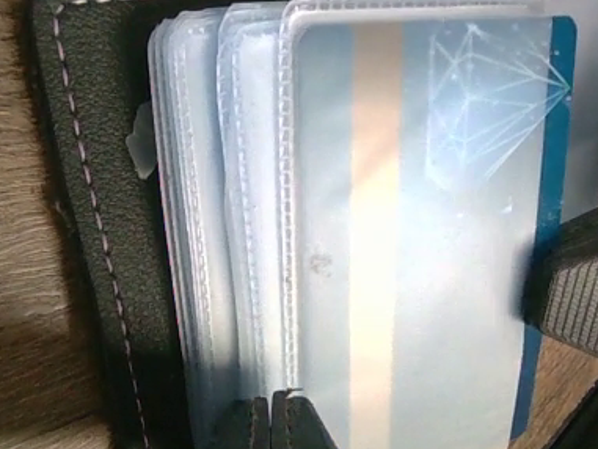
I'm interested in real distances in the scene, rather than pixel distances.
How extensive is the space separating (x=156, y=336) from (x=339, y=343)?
0.097ft

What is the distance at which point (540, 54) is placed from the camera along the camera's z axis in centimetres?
10.6

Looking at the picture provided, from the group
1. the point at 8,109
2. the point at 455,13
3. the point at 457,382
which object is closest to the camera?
the point at 8,109

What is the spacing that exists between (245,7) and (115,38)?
17 mm

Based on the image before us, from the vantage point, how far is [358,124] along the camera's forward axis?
0.088 meters

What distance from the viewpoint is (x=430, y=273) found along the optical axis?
0.106 meters

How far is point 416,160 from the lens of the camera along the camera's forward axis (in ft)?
0.317

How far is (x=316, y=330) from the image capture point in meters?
0.094

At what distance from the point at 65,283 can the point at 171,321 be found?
1.6cm

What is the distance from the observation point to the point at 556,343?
233 mm

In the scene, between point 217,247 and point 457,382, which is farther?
point 457,382

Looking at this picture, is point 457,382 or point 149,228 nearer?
point 149,228

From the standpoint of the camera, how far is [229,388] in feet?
0.293

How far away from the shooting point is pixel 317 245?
3.53 inches

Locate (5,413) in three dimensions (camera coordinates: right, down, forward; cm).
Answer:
(-3.6, 2.3, 7.3)

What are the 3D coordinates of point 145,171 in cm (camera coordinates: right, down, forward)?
(-2.0, -0.7, 7.9)

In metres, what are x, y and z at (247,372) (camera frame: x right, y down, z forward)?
(-0.008, 0.021, 0.089)

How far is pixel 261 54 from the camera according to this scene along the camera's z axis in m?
0.077

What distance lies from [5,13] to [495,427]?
0.117 meters

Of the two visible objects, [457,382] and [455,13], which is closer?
[455,13]

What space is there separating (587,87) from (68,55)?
101 millimetres

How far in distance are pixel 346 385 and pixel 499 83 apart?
5.5 cm

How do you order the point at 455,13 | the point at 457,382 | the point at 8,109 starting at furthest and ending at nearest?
the point at 457,382 > the point at 455,13 > the point at 8,109
